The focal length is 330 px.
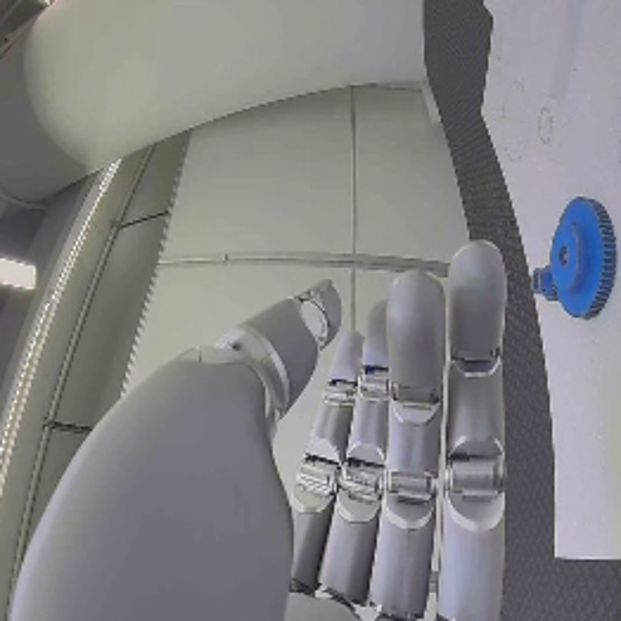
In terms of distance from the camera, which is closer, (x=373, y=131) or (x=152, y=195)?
(x=373, y=131)

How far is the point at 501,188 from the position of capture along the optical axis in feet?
1.06

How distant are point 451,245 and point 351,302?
389mm

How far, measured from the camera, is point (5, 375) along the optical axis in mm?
1048

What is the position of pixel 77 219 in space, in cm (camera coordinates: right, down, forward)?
(-125.7, -47.8, 149.9)

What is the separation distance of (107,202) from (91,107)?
0.90 m

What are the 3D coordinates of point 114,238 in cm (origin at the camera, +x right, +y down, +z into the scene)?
(-125.6, -43.9, 188.9)

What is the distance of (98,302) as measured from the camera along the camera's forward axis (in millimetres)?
1715

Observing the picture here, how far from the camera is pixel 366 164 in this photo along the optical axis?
1.29 metres

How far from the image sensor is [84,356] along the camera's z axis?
158.5 centimetres

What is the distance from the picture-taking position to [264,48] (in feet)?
3.45

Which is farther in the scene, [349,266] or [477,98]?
[349,266]

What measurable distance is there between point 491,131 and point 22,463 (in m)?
1.99

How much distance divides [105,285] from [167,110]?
3.356 ft

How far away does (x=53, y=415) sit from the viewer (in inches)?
54.35

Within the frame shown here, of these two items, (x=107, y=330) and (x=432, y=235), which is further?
(x=107, y=330)

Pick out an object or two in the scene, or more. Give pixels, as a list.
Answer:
- blue gear (581, 259)

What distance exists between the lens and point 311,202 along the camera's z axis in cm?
128.7
